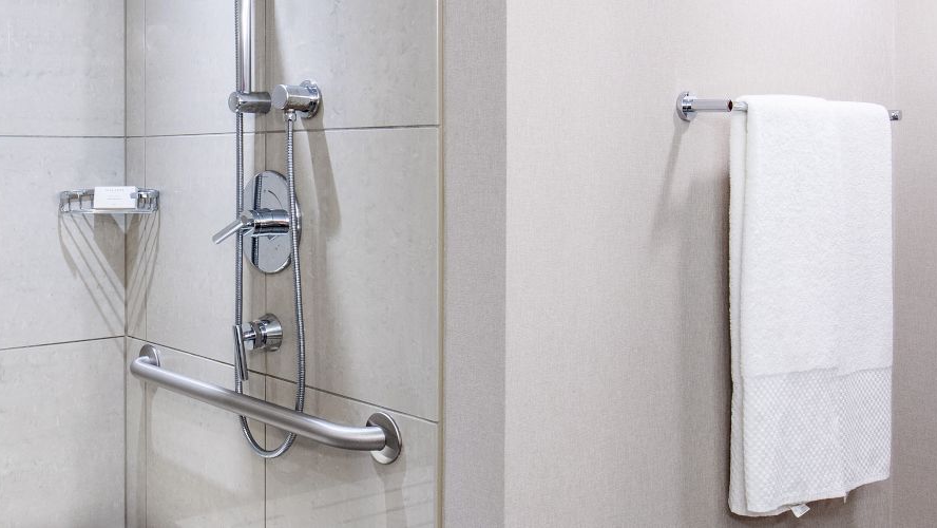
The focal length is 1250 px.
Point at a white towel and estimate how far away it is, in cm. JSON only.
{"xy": [809, 302], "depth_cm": 205.8}
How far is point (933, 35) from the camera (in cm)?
233.5
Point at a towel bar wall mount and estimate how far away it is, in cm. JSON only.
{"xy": [723, 106], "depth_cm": 198.0}
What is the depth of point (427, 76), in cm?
189.5
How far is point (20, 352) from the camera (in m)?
2.583
